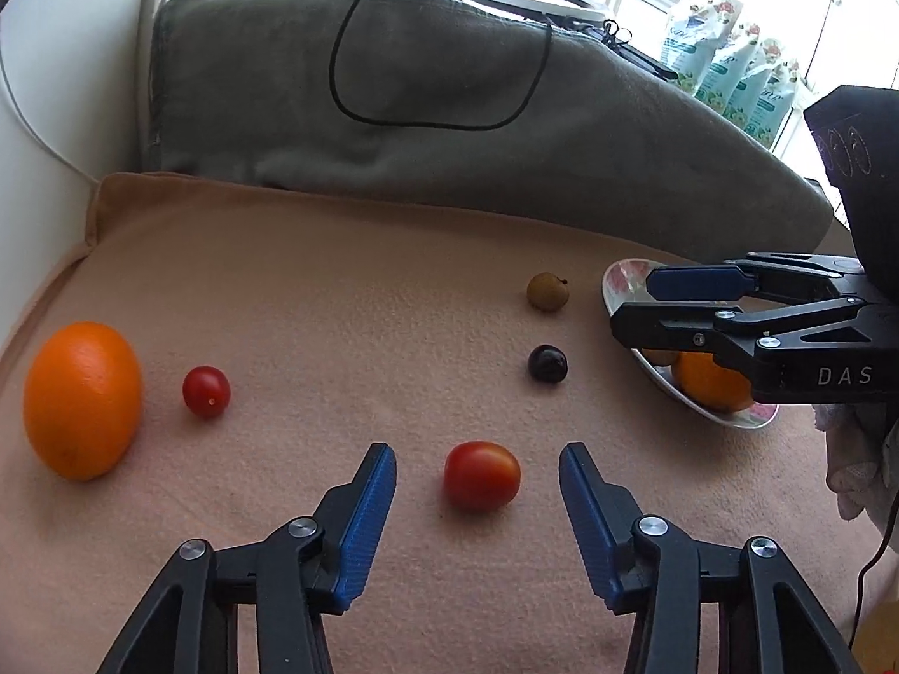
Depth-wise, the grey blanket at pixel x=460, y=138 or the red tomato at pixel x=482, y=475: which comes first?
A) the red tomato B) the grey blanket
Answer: A) the red tomato
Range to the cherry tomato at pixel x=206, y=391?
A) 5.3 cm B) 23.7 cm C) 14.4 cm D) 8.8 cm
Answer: C) 14.4 cm
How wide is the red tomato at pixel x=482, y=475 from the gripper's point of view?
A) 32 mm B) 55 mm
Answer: A) 32 mm
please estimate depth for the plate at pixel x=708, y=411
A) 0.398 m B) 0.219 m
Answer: B) 0.219 m
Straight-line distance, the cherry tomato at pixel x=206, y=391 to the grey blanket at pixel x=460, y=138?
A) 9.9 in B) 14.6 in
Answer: A) 9.9 in
